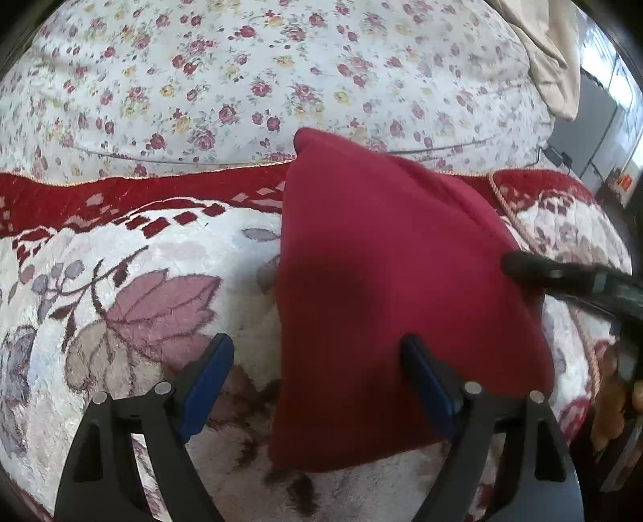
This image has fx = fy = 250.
Now find how far the floral sheet seen at [261, 80] is from the dark red garment seen at [386, 289]. (in centimeters)
About 33.3 centimetres, straight-line.

What's the z-distance of the dark red garment seen at [386, 289] from the camera? (in centimeters)
I'd estimate 11.7 centimetres.

Compute the depth of the floral sheet seen at [261, 80] in camera coordinates. (in centimeters)
About 26.6 centimetres.

What's the depth of the spot at pixel [225, 319] in this frame? (in centimeters)
Around 14.9 centimetres.

Quick one: the spot at pixel [248, 105] or the spot at pixel [426, 150], which is farther out from the camera?
The spot at pixel [426, 150] is the more distant one.

Tell me which of the spot at pixel [125, 199] and the spot at pixel [246, 356] is more distant from the lens.
the spot at pixel [125, 199]

